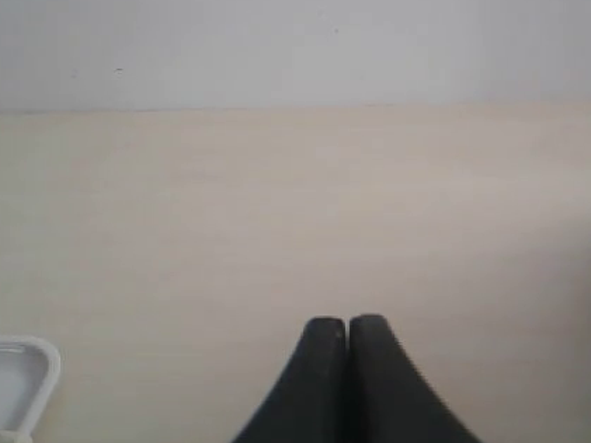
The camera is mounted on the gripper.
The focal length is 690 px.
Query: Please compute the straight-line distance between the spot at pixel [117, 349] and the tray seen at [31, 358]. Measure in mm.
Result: About 45 mm, straight-line.
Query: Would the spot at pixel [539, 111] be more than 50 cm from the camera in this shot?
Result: yes
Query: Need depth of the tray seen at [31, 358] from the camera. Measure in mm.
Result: Roughly 399 mm.
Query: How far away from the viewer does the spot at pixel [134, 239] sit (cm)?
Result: Its depth is about 50 cm.
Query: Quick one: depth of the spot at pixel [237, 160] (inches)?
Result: I'd say 24 in.
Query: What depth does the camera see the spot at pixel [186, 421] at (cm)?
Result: Around 36 cm.
